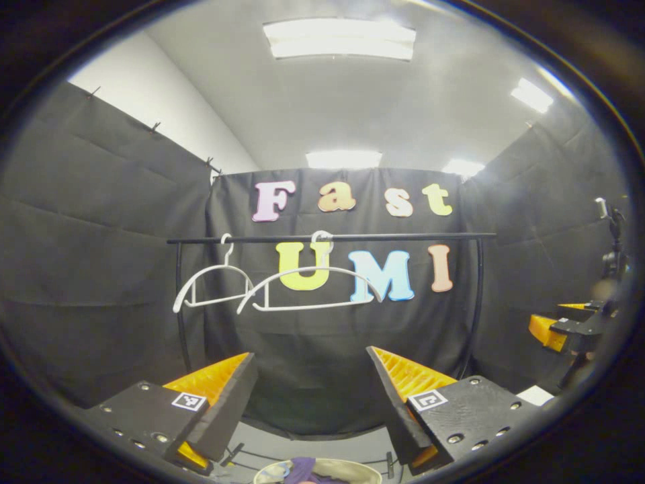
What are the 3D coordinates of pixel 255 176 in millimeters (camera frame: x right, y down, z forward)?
(-504, -575, 1519)

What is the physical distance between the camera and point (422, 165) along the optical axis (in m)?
3.050

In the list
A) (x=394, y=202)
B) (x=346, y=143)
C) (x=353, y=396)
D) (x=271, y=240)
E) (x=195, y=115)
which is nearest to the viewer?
(x=271, y=240)

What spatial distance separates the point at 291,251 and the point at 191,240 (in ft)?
2.348

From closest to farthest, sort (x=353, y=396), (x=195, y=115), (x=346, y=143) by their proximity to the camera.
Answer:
(x=353, y=396)
(x=195, y=115)
(x=346, y=143)

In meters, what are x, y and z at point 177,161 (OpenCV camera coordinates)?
(-1.009, -0.657, 1.159)

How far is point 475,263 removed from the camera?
0.916 meters

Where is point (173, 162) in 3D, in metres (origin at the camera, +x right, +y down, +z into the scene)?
(-1.016, -0.638, 1.121)

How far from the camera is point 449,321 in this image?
87.6 centimetres

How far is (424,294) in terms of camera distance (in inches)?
37.97

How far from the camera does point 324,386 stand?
0.880 metres

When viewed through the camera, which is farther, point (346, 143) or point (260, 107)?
point (346, 143)

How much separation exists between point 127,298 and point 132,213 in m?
0.501

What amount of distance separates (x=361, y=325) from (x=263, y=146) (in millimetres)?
3002

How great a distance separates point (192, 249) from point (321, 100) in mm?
2264

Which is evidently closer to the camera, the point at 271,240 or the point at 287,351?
the point at 271,240

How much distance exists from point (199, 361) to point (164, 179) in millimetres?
1315

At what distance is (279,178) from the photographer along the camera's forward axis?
1.492 metres

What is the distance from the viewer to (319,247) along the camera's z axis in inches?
48.76

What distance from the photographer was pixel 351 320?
99.2 centimetres

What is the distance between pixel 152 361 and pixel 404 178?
1.919 m

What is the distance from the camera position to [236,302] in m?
1.094

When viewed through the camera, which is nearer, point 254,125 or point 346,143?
point 254,125
